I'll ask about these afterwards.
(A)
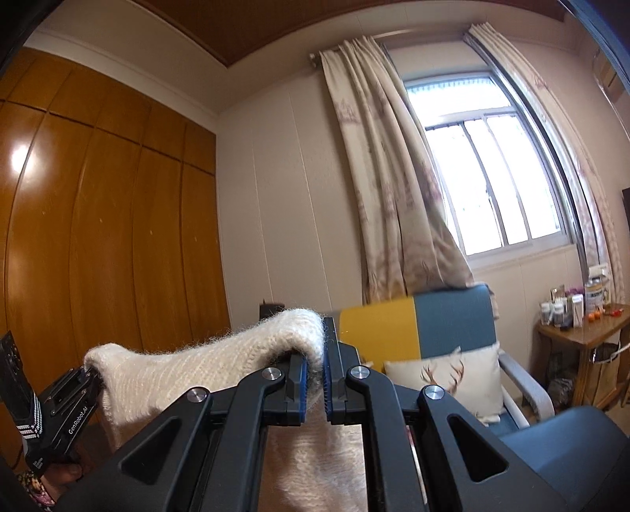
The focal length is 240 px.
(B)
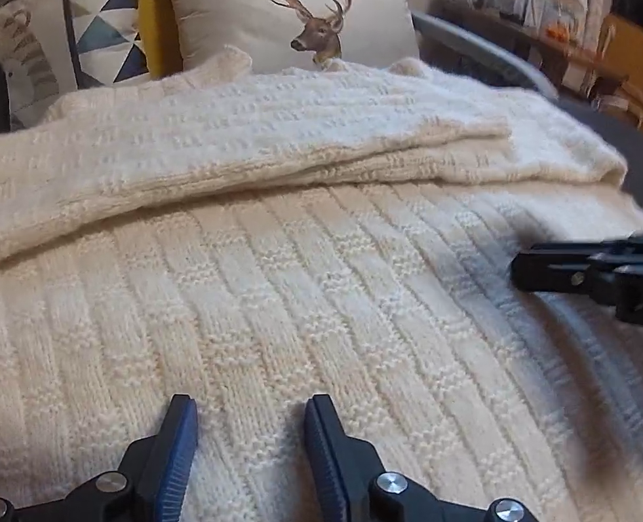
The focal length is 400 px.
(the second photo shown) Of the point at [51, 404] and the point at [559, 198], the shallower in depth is the point at [51, 404].
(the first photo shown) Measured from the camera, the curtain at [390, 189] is four feet away.
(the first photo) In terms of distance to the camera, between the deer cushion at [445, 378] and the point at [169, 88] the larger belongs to the point at [169, 88].
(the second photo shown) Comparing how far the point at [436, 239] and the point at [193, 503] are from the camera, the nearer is the point at [193, 503].
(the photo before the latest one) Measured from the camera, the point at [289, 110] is five feet away.
